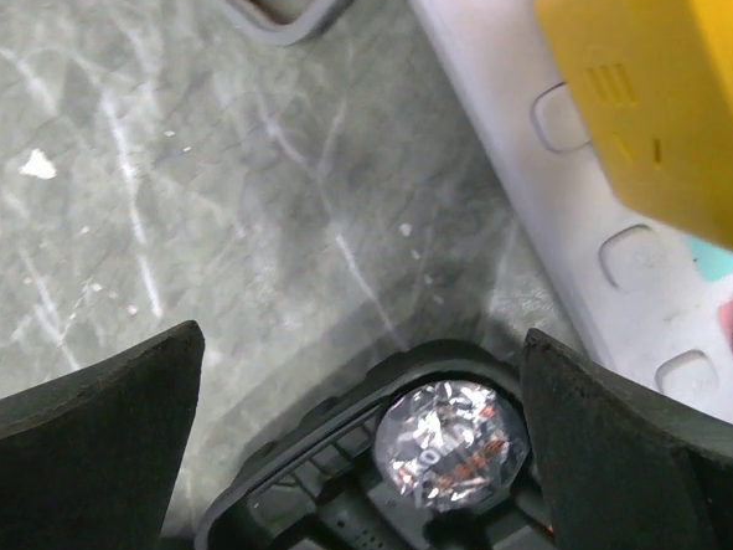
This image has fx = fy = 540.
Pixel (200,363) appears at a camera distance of 0.15 meters.
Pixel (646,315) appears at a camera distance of 0.14 meters.
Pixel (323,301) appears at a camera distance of 0.20 meters.
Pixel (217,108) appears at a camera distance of 0.19 meters.
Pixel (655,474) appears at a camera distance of 0.07 meters.
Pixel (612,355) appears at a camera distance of 0.15 meters.
